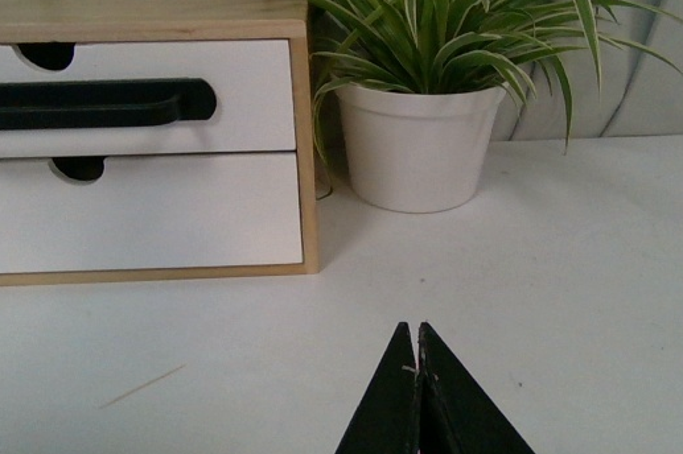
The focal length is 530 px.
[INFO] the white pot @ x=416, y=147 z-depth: 482 mm
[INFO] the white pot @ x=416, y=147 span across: 137 mm
